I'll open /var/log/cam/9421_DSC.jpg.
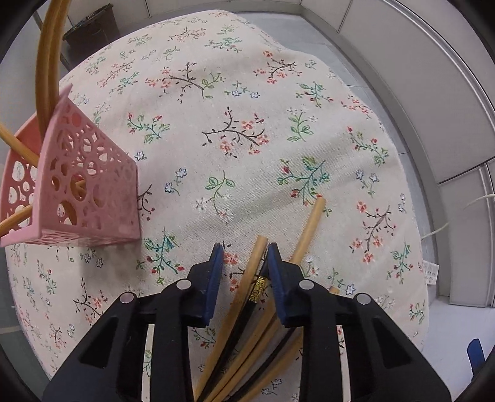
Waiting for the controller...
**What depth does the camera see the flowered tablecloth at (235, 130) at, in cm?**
16 centimetres

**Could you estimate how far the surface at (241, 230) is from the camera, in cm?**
14 centimetres

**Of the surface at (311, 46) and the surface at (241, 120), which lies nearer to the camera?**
The surface at (241, 120)

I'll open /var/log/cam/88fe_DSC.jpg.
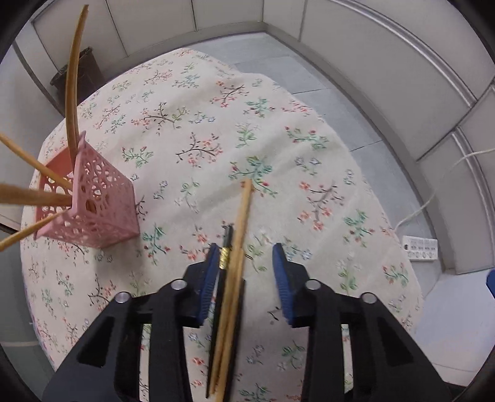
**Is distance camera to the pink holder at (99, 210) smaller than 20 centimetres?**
Yes

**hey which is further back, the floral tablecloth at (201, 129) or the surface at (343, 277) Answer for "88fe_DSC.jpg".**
The floral tablecloth at (201, 129)

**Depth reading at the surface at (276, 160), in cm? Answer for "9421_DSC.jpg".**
15 centimetres

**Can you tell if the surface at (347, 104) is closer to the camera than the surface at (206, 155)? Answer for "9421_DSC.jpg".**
No

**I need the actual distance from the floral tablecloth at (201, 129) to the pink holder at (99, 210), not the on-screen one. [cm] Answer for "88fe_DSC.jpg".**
16 centimetres

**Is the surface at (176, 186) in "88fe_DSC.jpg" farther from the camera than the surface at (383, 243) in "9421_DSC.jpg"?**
Yes

